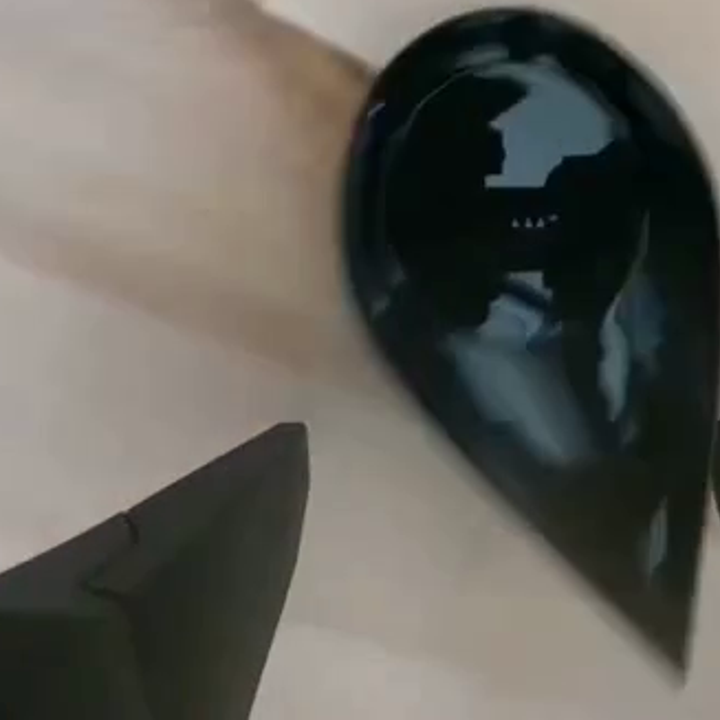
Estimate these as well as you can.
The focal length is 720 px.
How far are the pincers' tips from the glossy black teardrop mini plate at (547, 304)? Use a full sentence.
From the fingertips, the distance to the glossy black teardrop mini plate at (547, 304) comes to 22 mm.
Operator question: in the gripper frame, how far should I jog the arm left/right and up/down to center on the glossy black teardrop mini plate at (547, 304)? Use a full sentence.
To center the glossy black teardrop mini plate at (547, 304) on the tool axis, the gripper moves 4 mm to the right and 21 mm up.
